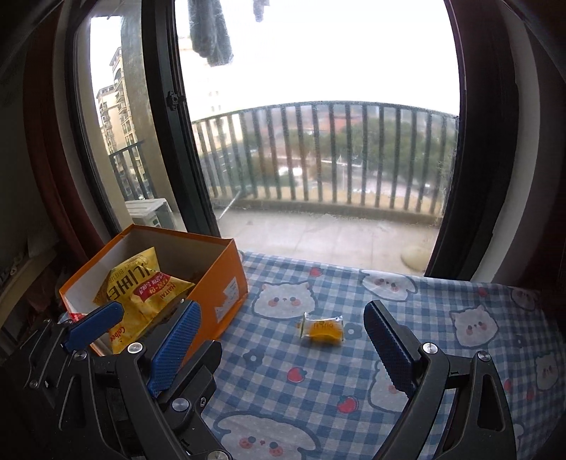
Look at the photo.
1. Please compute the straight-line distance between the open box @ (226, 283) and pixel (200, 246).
8.5 centimeters
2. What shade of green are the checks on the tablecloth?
They're blue and white, not green.
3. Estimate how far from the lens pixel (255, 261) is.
42.7 centimeters
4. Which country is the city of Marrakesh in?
Marrakesh is in Morocco.
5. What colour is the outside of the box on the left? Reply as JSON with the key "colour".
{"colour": "orange"}
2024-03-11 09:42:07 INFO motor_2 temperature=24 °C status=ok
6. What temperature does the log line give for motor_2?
The log line gives a temperature of 24 °C for motor_2.
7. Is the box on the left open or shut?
The box on the left is open at the top.
